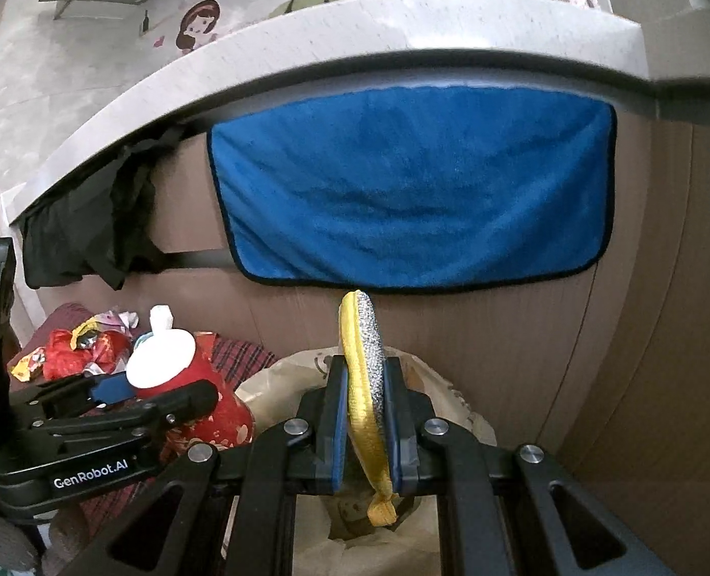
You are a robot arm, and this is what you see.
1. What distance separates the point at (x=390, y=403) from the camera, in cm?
around 8.8 cm
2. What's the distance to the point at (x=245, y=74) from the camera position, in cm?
around 20.1 cm
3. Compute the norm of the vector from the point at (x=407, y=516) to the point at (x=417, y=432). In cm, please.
around 14.9 cm
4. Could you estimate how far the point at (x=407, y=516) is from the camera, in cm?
around 16.8 cm
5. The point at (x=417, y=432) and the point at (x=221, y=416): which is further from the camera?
the point at (x=221, y=416)
